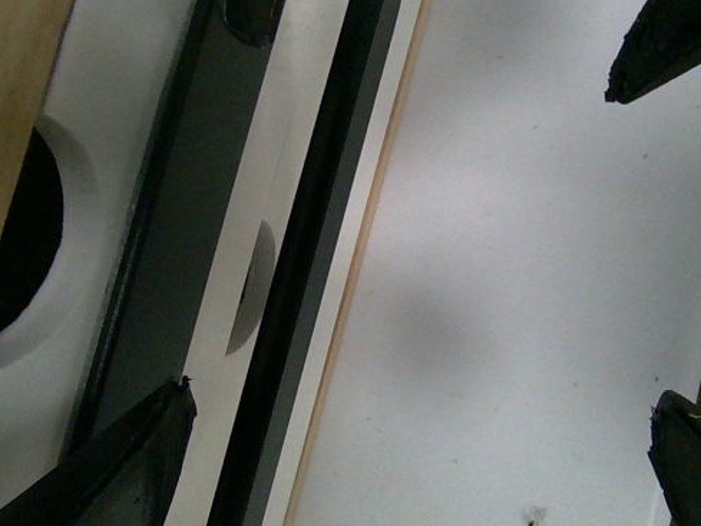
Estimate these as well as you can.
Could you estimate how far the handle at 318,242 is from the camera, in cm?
About 11.2 cm from the camera.

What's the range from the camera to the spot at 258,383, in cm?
Somewhere near 11.0 cm.

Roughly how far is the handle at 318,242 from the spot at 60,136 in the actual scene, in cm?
Best guess: 4.8 cm.

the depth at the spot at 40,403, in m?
Somewhere near 0.100 m.

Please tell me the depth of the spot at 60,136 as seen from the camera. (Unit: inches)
The spot at 60,136 sits about 3.7 in away.

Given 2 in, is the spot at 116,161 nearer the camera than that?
No

